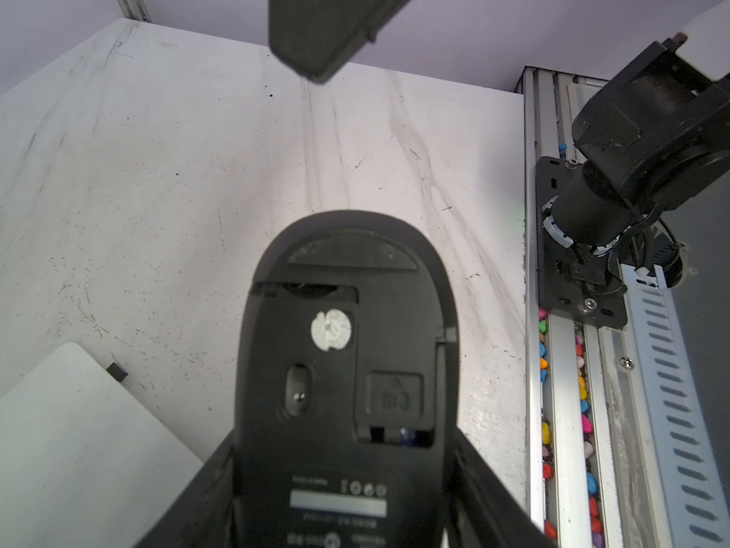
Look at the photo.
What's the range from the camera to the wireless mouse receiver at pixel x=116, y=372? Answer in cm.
22.9
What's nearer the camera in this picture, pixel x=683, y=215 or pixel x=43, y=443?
pixel x=43, y=443
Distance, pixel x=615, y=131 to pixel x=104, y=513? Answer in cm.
42.1
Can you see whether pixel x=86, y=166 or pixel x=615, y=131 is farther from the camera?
pixel x=86, y=166
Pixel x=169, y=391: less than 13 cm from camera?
no
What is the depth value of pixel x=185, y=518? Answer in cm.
6.0
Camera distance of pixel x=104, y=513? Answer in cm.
18.4
